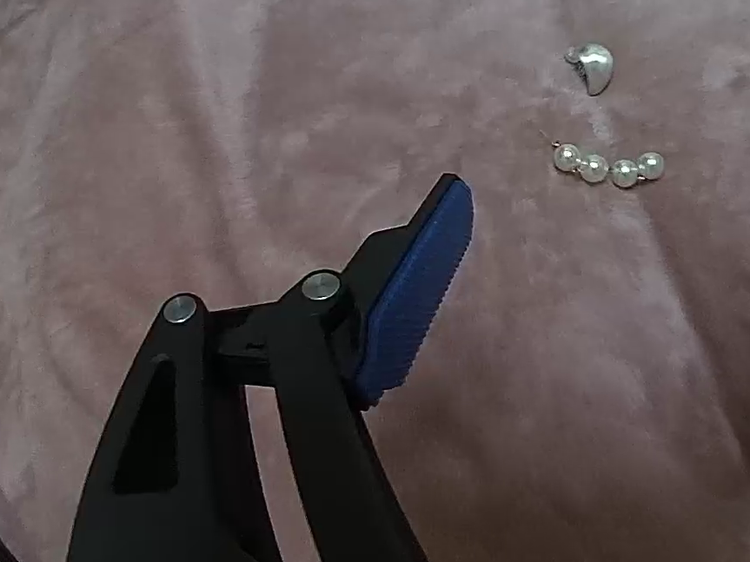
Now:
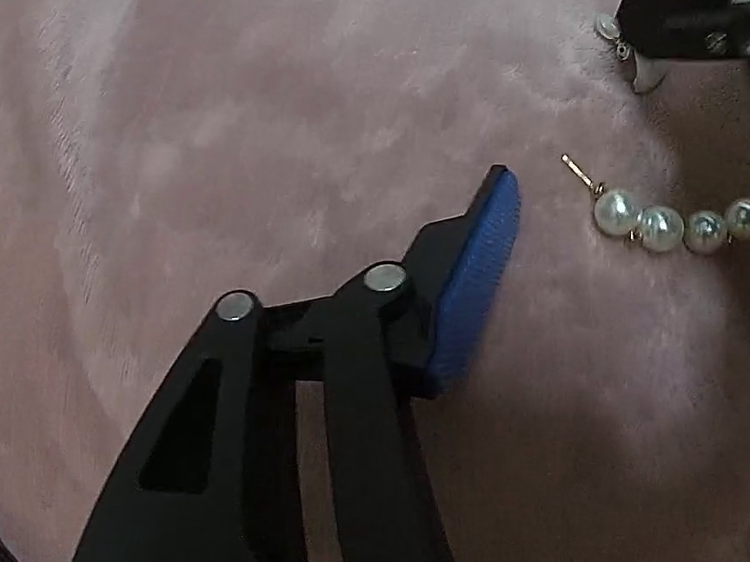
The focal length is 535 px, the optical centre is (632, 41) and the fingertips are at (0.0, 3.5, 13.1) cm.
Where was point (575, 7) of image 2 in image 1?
[552, 43]
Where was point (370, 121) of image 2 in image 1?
[424, 111]
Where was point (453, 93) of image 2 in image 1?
[474, 93]
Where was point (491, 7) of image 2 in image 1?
[498, 46]
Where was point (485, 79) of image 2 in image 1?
[493, 86]
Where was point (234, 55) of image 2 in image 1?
[339, 80]
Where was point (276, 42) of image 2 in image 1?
[366, 71]
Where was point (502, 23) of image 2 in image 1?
[505, 55]
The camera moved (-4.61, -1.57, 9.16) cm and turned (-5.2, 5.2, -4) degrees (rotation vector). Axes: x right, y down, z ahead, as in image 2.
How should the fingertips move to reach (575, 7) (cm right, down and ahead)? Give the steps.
In image 1: (552, 43)
Lens distortion: small
Without the rotation = (552, 43) rotated by (5.2, -5.2, 4) degrees = (503, -14)
Disparity in x = 503 - 575 = -72 px
Pixels from centre = 503 - 632 = -129 px
Depth = (focal length · move right - pixels from centre · move ahead) / disparity = (535 · (-4.61) - (-129) · 9.16) / (-72) = (-2466.35 - (-1181.64)) / (-72) = -1284.71 / (-72) = 17.8 cm
Right of the camera = (x - centre x) · depth / focal length = (575 - 632) · 17.8 / 535 = -1.9 cm
Down from the camera = (y - centre y) · depth / focal length = (7 - 41) · 17.8 / 535 = -1.1 cm
From the fingertips = (right, down, depth) - fingertips = (-1.9, -1.1, 17.8) - (0.0, 3.5, 13.1) = (-1.9, -4.6, 4.7) cm
Would the fingertips close on that exact spot? no
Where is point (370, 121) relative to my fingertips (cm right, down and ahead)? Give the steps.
In image 1: (424, 111)
Lens distortion: noticeable, but triangulation still works here
Without the rotation = (424, 111) rotated by (5.2, -5.2, 4) degrees = (365, 47)
Disparity in y = 47 - 121 = -74 px
Pixels from centre = 47 - 41 = 6 px
Depth = (focal length · move down - pixels from centre · move ahead) / disparity = (535 · (-1.57) - 6 · 9.16) / (-74) = (-839.95 - 54.96) / (-74) = -894.91 / (-74) = 12.1 cm
Right of the camera ≈ -6.5 cm
Down from the camera ≈ 2.0 cm
From the fingertips = (right, down, depth) - fingertips = (-6.5, 2.0, 12.1) - (0.0, 3.5, 13.1) = (-6.5, -1.5, -1.0) cm
Would the fingertips close on that exact spot? no
